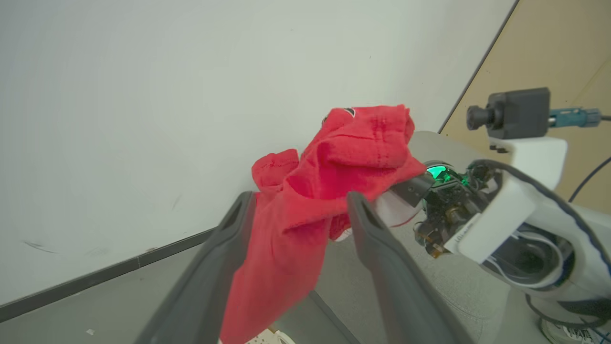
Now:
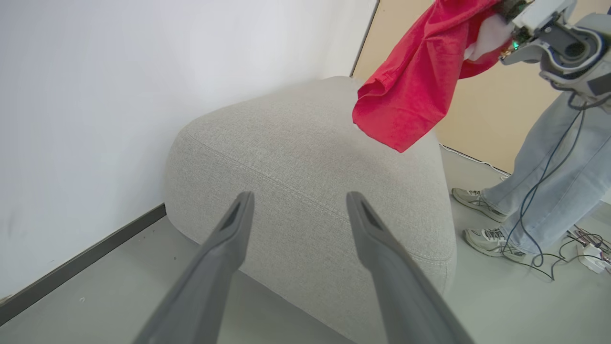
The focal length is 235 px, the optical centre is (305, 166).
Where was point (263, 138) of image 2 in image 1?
hidden
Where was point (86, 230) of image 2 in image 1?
[201, 221]
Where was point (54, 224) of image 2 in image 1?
[187, 213]
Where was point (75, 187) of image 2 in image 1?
[206, 191]
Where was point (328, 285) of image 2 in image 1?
[367, 314]
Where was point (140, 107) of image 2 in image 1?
[257, 145]
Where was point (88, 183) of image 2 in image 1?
[213, 190]
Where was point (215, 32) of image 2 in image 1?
[316, 98]
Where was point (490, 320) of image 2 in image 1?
out of view
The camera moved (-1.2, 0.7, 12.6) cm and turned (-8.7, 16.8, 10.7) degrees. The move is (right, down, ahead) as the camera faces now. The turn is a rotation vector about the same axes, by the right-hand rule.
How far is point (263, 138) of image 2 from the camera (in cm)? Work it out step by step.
Same point in image 1: hidden, so can't triangulate
Estimated depth ≈ 41.9 cm
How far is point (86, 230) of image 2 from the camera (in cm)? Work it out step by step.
Same point in image 1: (201, 221)
Lens distortion: too large to triangulate
Estimated depth ≈ 44.8 cm
